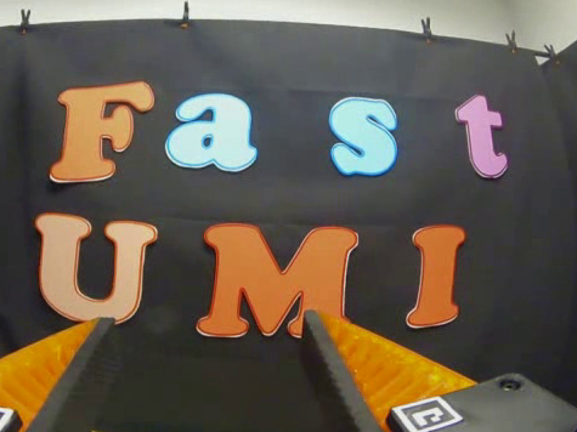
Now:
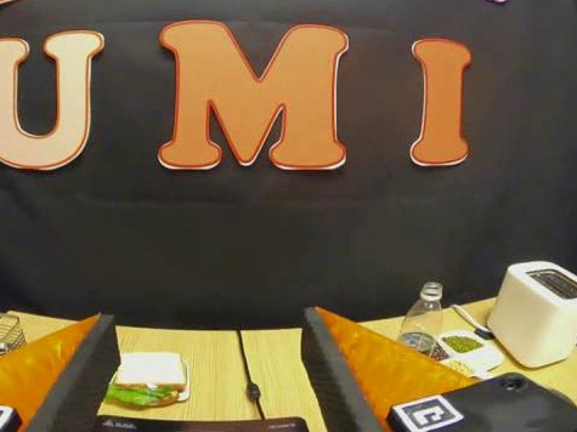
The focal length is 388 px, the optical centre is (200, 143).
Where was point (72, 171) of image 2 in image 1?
[121, 328]
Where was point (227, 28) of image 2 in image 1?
[259, 230]
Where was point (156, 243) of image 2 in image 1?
[186, 392]
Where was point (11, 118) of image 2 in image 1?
[71, 282]
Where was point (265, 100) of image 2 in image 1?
[287, 287]
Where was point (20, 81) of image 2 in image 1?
[81, 254]
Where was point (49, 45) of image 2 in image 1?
[109, 229]
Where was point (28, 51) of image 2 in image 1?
[90, 230]
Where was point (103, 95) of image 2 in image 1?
[154, 276]
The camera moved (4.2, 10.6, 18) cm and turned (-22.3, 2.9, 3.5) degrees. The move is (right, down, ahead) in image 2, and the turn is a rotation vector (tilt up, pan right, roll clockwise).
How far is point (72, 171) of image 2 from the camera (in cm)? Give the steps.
In image 1: (121, 328)
Lens distortion: too large to triangulate
Estimated depth: about 69.6 cm
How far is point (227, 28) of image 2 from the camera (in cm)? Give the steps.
In image 1: (259, 230)
Lens distortion: too large to triangulate
Estimated depth: about 66.8 cm
